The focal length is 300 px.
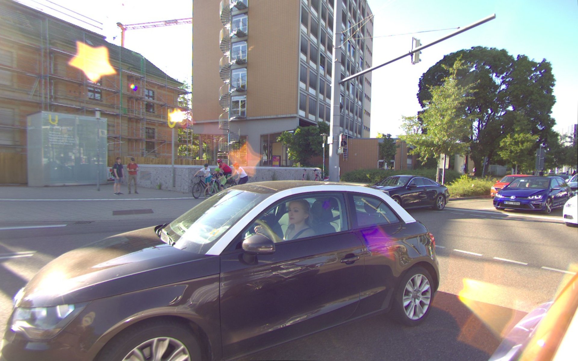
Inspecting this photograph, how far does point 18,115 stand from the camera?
74.8 ft

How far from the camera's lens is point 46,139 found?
55.8ft

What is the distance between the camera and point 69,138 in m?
17.9

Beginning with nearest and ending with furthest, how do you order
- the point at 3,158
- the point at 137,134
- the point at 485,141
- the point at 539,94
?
1. the point at 3,158
2. the point at 137,134
3. the point at 539,94
4. the point at 485,141

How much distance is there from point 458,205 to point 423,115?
23.2ft

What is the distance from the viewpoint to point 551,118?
3950cm

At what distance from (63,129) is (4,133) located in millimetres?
9113

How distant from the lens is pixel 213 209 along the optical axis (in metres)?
3.23

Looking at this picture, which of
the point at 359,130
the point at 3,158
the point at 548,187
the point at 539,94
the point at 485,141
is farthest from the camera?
the point at 359,130

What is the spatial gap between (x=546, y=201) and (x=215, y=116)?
128ft

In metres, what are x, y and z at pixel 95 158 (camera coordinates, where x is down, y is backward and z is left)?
(-1.12, -19.18, 12.19)

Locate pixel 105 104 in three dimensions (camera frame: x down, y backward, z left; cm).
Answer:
(-648, -2760, 1658)

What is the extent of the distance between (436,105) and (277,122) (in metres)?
24.1

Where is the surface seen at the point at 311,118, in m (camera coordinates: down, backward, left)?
(-7.80, -41.71, -3.69)

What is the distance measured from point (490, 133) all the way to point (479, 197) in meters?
30.2

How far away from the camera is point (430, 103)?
54.4 feet

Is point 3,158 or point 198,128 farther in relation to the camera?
point 198,128

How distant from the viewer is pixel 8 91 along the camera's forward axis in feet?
72.8

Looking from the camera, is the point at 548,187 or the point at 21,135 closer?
the point at 548,187

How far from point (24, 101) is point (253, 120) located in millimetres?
23824

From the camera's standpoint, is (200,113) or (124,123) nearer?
(124,123)

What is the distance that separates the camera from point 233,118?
4207 centimetres

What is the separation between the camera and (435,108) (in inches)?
687
